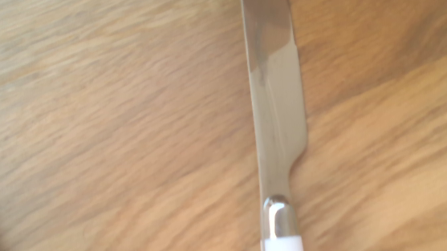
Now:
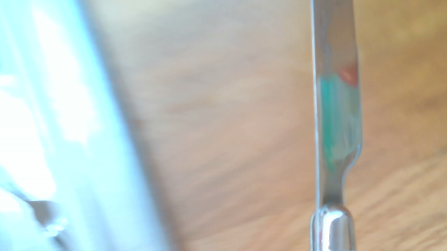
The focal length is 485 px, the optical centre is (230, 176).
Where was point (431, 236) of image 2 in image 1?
[310, 213]
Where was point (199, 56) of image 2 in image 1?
[3, 16]
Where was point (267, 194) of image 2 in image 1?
[107, 183]
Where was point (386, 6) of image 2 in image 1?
out of view
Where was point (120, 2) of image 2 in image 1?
out of view
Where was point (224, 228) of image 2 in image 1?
[55, 232]
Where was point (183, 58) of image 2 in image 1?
out of view
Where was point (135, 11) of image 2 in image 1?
out of view
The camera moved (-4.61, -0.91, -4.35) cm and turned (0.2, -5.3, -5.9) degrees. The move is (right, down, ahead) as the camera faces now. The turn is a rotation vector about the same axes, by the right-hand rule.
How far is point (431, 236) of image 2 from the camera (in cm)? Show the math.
In image 1: (310, 213)
Lens distortion: small
Without the rotation = (310, 213) rotated by (-0.2, 5.3, 5.9) degrees = (352, 226)
Parallax in x = 352 - 431 = -79 px
Pixels from centre = 352 - 230 = 122 px
Depth = (focal length · move right - pixels from centre · move ahead) / parallax = (485 · (-4.61) - 122 · (-4.35)) / (-79) = (-2235.85 - (-530.7)) / (-79) = -1705.15 / (-79) = 21.6 cm
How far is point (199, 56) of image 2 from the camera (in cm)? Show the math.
In image 1: (3, 16)
Lens distortion: small
Without the rotation = (3, 16) rotated by (-0.2, 5.3, 5.9) degrees = (72, 4)
Parallax in x = 72 - 199 = -127 px
Pixels from centre = 72 - 230 = -158 px
Depth = (focal length · move right - pixels from centre · move ahead) / parallax = (485 · (-4.61) - (-158) · (-4.35)) / (-127) = (-2235.85 - 687.3) / (-127) = -2923.15 / (-127) = 23.0 cm
